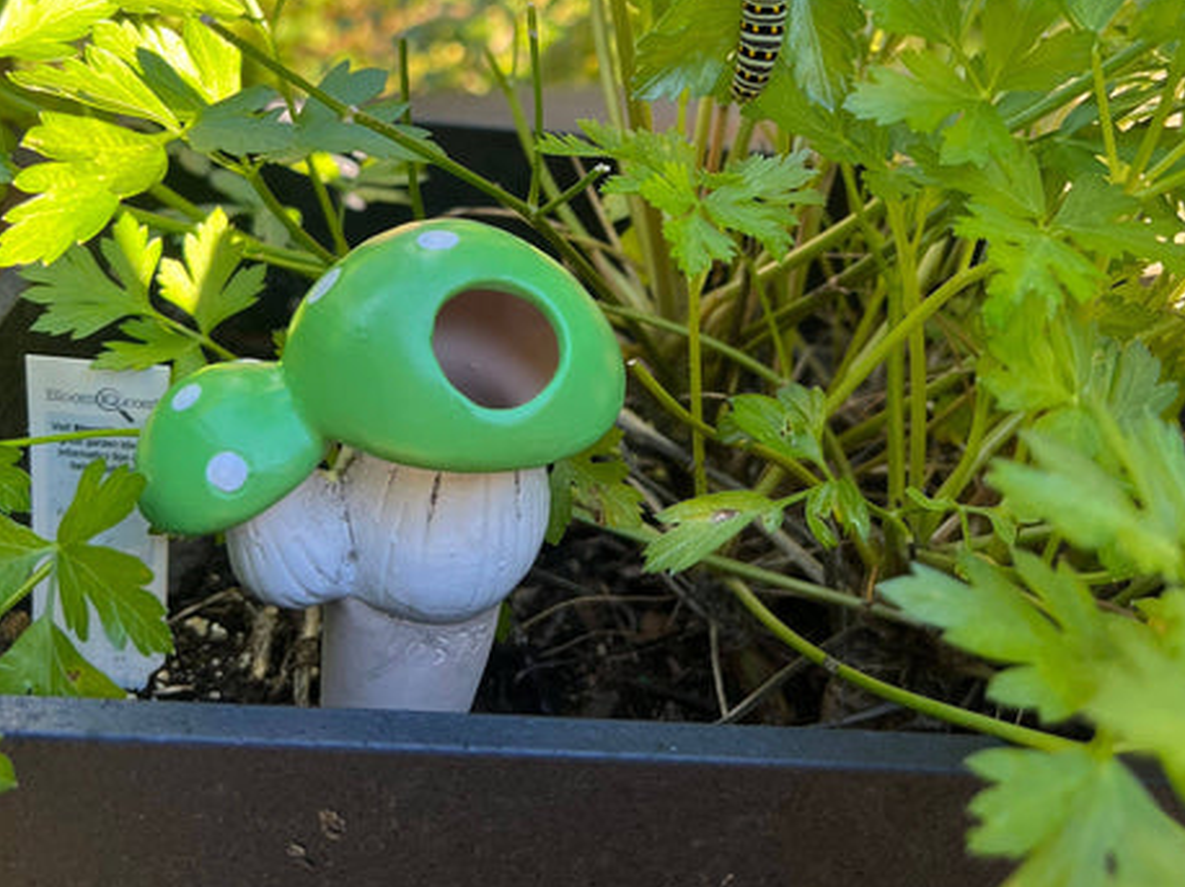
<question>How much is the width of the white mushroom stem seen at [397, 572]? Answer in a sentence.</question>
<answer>My estimate is 7.2 cm.</answer>
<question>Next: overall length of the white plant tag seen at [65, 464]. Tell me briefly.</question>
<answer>Maybe 9.5 cm.</answer>
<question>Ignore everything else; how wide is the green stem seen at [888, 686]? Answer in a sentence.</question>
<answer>My estimate is 0.4 cm.</answer>
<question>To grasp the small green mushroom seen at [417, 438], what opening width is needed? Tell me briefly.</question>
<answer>Probably around 10.3 cm.</answer>
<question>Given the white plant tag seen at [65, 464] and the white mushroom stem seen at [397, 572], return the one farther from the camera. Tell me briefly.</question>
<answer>The white plant tag, I'd say.</answer>
